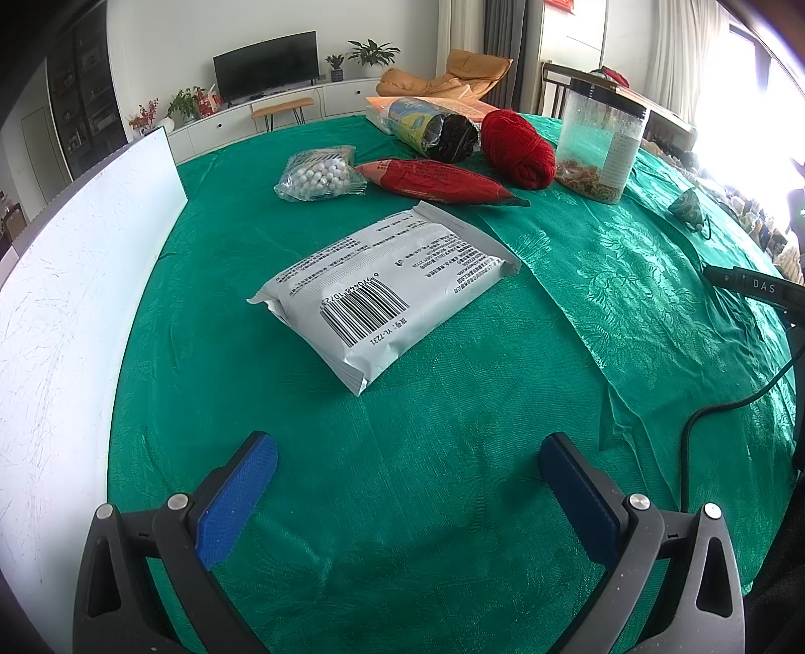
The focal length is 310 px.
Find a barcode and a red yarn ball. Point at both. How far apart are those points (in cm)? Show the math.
Barcode: at (367, 307), depth ~ 12.6 cm
Red yarn ball: at (512, 146), depth ~ 22.7 cm
Gap across the image ~ 19.7 cm
Depth gap = 22.7 - 12.6 = 10.1 cm
Distance = sqrt(gap across the image**2 + depth gap**2) = sqrt(19.7**2 + 10.1**2) = 22.1 cm
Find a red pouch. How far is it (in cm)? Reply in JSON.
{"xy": [417, 178], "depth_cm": 20.6}
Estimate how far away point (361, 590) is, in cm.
8.1
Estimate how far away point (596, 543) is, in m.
0.059
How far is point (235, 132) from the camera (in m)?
1.867
